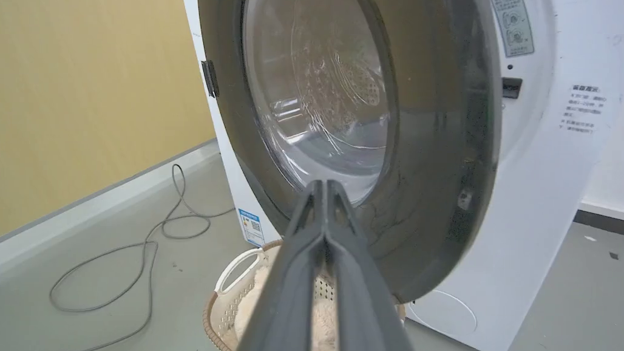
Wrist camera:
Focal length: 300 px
deeper of the point at x=189, y=335 and the point at x=45, y=282 ... point at x=45, y=282
deeper of the point at x=453, y=348 and the point at x=213, y=181 ... point at x=213, y=181
deeper of the point at x=189, y=325 and the point at x=102, y=137 ... point at x=102, y=137
the point at x=102, y=137 to the point at x=213, y=181 dist (centimeters) ... 38.6
the point at x=79, y=296 depth estimate (centimeters) ... 72.5
distance between the point at x=453, y=348 and the point at x=189, y=325 (centimeters) ... 54.0
